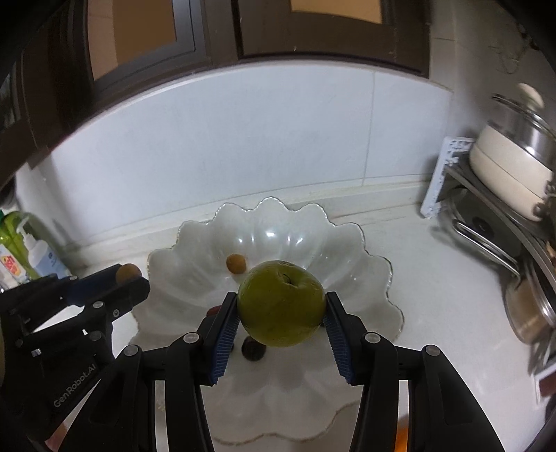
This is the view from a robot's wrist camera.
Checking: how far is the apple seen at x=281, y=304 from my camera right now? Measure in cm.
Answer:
It's about 9.4cm away.
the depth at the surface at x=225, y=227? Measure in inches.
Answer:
I'd say 11.3in.
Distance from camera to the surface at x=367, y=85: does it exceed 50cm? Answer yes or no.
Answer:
No
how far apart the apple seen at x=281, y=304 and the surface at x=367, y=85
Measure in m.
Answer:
It's about 0.293m.
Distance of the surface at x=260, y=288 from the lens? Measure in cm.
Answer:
It's 10.0cm away.
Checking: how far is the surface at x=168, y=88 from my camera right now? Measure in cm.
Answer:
Depth: 18.2cm.
